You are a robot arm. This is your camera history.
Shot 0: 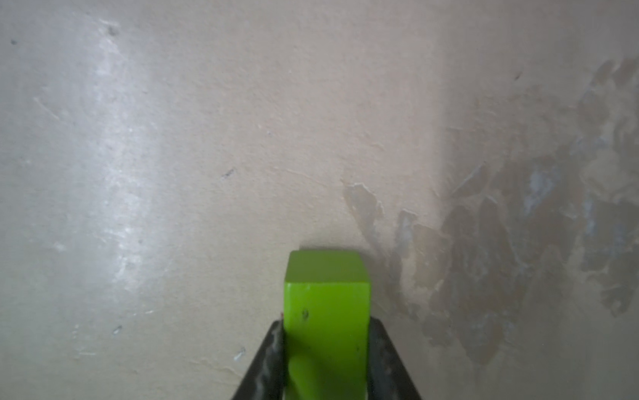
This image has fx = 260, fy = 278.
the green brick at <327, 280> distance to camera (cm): 8.8
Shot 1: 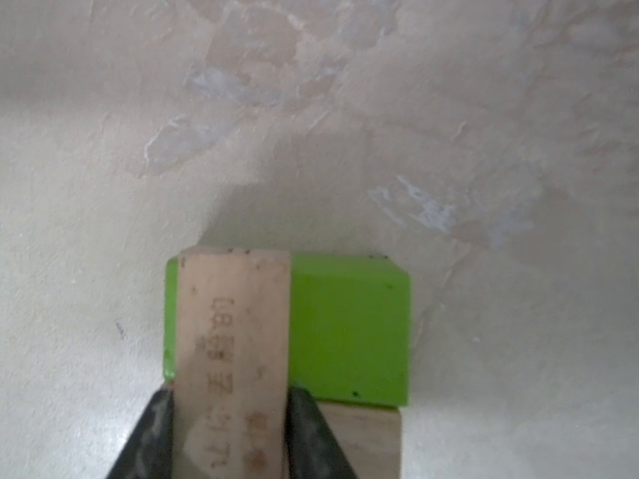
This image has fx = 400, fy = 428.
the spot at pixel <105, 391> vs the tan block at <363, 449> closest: tan block at <363, 449>
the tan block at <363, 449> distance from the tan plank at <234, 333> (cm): 4.3
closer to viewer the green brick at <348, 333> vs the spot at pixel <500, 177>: green brick at <348, 333>
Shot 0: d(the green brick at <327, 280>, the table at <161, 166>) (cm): 8.1
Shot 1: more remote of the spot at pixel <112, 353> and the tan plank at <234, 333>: spot at pixel <112, 353>
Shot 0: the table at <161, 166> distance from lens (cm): 10.8
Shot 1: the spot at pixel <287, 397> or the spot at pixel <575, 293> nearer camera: spot at pixel <287, 397>
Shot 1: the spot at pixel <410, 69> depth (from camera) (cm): 12.8
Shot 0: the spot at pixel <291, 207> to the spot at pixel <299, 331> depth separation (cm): 2.9
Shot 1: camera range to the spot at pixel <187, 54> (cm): 12.4
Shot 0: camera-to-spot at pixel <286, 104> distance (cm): 11.0
